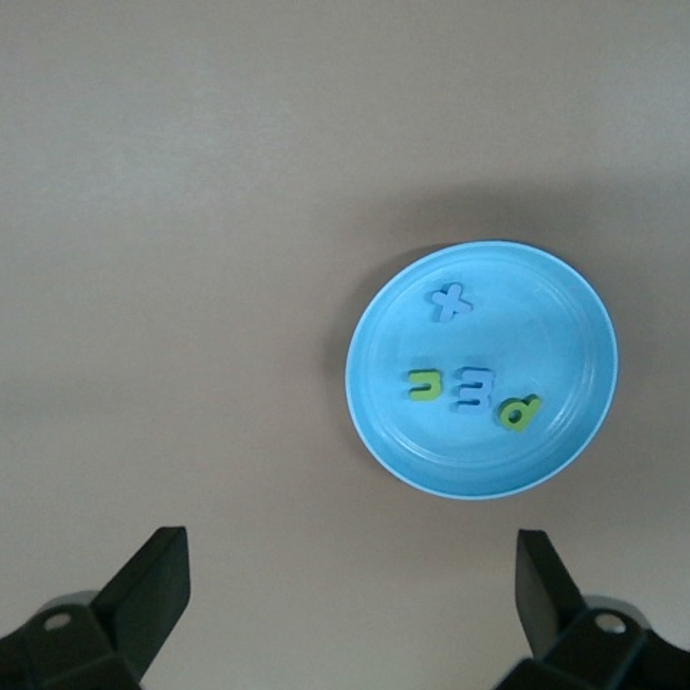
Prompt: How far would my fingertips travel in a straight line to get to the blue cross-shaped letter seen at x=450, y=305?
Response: About 26.9 cm straight-line.

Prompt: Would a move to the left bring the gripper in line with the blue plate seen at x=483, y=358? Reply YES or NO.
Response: NO

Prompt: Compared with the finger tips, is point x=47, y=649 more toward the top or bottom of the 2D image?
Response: Point x=47, y=649 is nearer the bottom of the 2D image than the finger tips.

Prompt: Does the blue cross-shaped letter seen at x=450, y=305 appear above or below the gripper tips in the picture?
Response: In the picture, the blue cross-shaped letter seen at x=450, y=305 is above the gripper tips.

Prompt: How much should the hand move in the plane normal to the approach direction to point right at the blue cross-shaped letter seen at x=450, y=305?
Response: Move the gripper 5.6 cm right and 7.4 cm up.

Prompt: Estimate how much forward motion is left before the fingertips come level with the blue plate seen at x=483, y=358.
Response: 26.7 cm forward.

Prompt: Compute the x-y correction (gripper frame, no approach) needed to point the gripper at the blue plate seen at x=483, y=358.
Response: To center the blue plate seen at x=483, y=358 on the tool axis, the gripper moves 8.4 cm right and 3.3 cm up.

